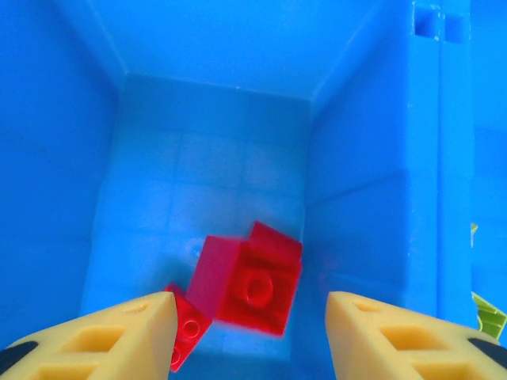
Distance of the red lego seen at (194,324) from the gripper fingertips in millimetres? Reply in plain English.
85 millimetres from the fingertips.

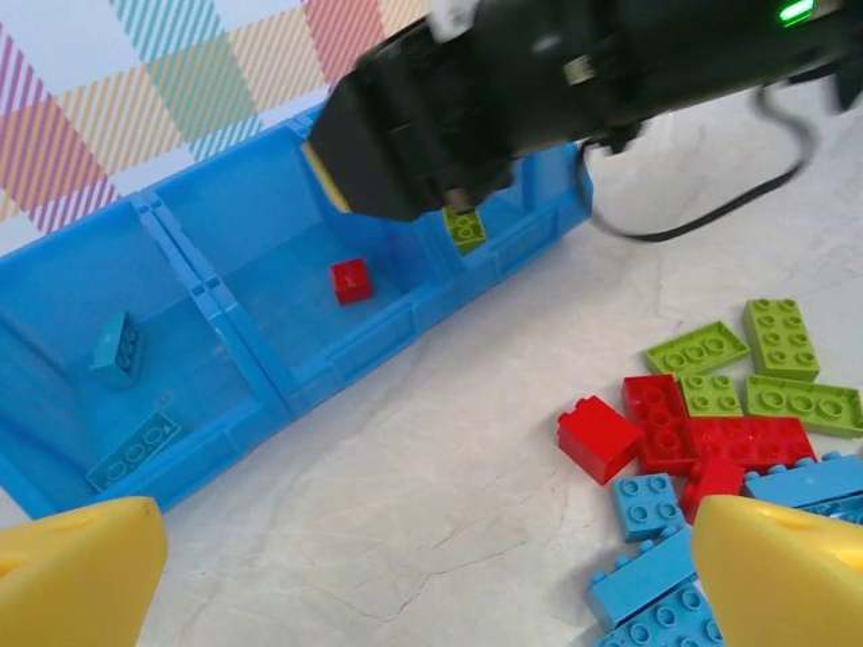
Distance of the lime green lego seen at (828,410) from the gripper fingertips in millimetres? Reply in plain English.
352 millimetres from the fingertips.

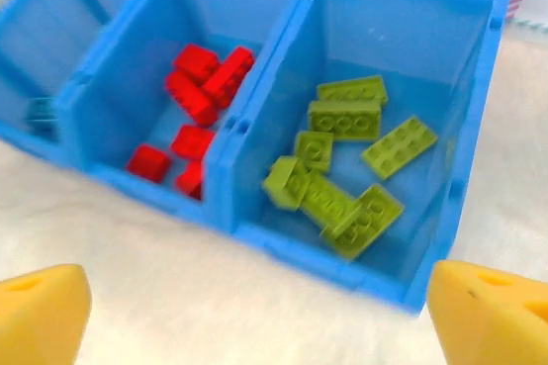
Distance of the long green brick seen at (378,209) from the gripper fingertips in millimetres? Reply in plain English.
251 millimetres from the fingertips.

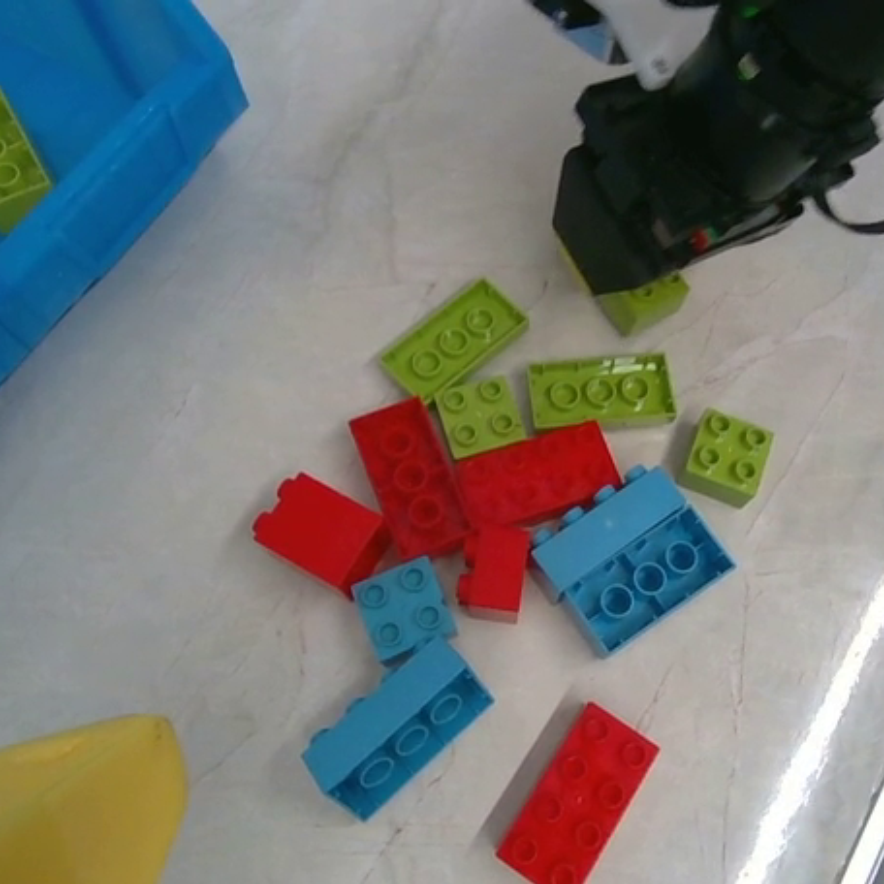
Distance of the lime green lego seen at (479,320) from the gripper fingertips in millimetres? Reply in plain English.
279 millimetres from the fingertips.

